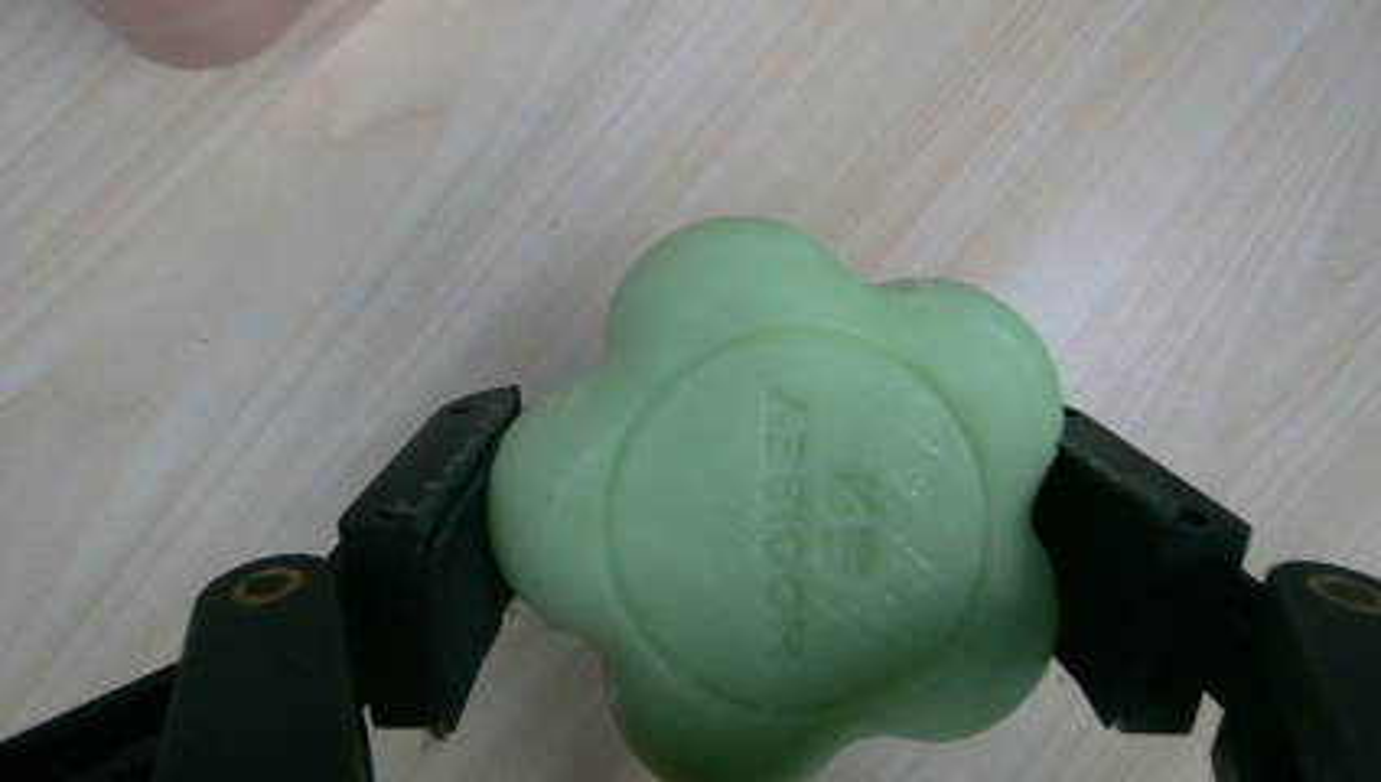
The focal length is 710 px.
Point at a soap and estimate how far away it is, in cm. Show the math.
Pixel: (763, 490)
Edge pixels: (490, 500), (1034, 500)
Size in pixels = 1034 - 490 = 544 px
Actual size: about 5.8 cm
Depth = focal length * actual size / size in pixels = 710 * 5.8 / 544 = 7.6 cm
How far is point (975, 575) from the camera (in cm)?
7.2
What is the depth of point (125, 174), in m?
0.137
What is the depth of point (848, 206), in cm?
14.6
